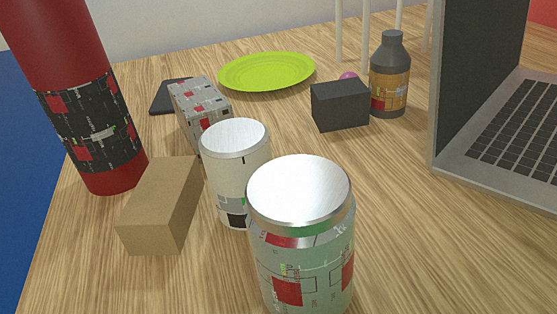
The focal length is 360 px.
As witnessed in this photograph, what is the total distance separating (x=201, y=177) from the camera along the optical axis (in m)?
0.480

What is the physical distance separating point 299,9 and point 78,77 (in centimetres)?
72.1

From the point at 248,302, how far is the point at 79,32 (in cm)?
32.8

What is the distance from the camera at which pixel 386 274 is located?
0.350 metres

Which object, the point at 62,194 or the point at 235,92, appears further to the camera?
the point at 235,92

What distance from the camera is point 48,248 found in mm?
426

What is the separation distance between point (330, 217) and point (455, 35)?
0.917 feet

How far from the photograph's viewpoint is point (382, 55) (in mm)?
527

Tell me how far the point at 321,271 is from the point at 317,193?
5.8cm

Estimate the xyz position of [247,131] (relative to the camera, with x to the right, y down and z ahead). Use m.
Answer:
(-0.032, -0.027, 0.378)

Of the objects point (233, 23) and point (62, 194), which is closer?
point (62, 194)

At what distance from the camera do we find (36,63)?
15.01 inches

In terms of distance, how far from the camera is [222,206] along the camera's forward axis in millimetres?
397

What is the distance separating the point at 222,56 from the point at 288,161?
2.106 feet

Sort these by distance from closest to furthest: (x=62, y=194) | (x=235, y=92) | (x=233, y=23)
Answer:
(x=62, y=194) < (x=235, y=92) < (x=233, y=23)

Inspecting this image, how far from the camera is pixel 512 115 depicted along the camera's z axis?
0.524 meters

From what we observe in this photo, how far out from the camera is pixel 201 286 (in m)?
0.362

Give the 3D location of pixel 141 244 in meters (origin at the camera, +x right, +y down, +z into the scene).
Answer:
(-0.145, 0.093, 0.390)

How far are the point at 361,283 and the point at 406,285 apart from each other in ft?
0.134

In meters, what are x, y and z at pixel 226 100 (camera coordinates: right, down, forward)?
(-0.072, -0.078, 0.509)

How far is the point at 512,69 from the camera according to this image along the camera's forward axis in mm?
612

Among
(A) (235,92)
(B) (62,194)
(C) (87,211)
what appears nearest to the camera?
(C) (87,211)
